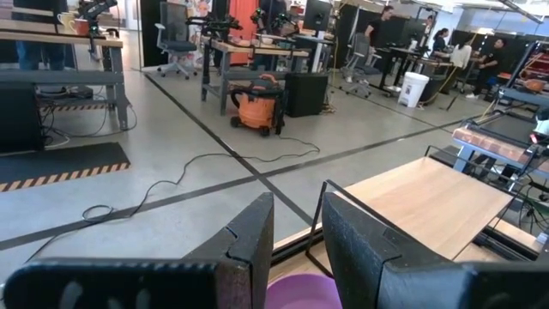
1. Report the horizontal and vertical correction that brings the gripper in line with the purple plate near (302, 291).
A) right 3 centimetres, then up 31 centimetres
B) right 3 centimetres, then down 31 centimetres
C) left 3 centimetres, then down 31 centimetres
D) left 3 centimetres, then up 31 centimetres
B) right 3 centimetres, then down 31 centimetres
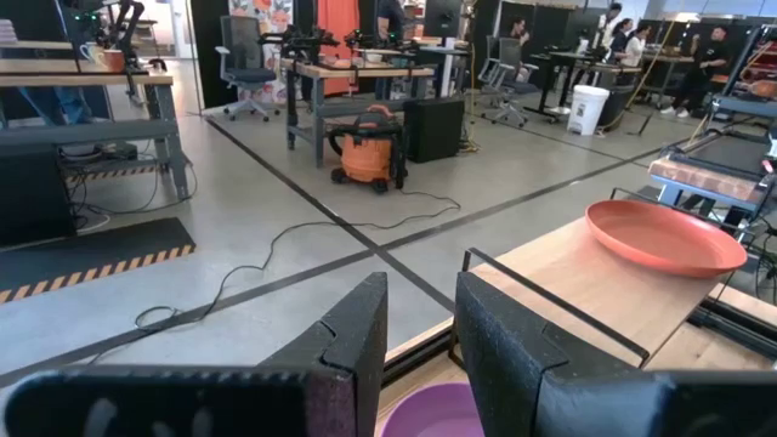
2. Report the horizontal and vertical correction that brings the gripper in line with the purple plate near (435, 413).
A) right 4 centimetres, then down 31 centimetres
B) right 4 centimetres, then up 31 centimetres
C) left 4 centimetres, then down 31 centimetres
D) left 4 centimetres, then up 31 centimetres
A) right 4 centimetres, then down 31 centimetres
